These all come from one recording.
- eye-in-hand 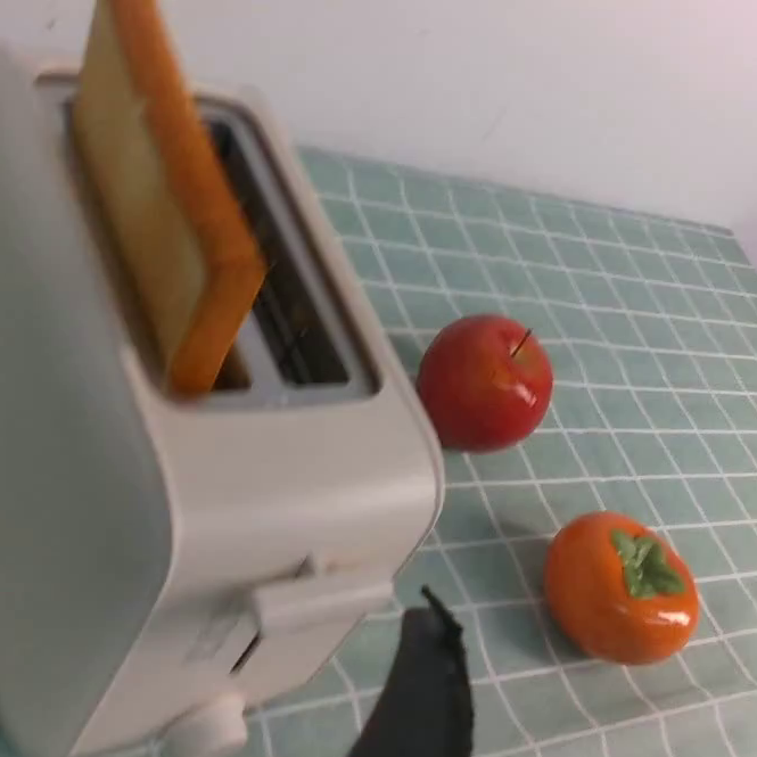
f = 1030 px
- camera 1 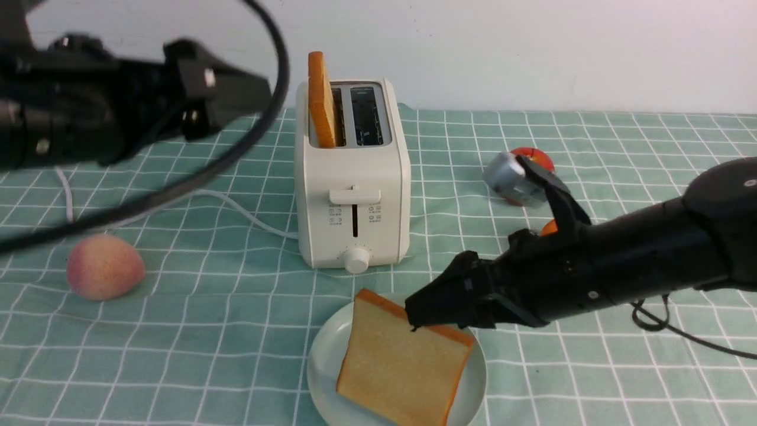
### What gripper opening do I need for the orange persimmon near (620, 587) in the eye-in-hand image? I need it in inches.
3.5in

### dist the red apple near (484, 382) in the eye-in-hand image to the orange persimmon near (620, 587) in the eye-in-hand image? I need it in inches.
5.3in

